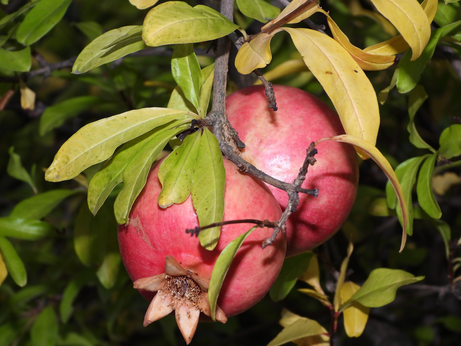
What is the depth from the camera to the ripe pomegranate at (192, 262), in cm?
94.6
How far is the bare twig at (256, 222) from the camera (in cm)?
88.5
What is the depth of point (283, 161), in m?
0.883
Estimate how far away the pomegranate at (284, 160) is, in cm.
92.3
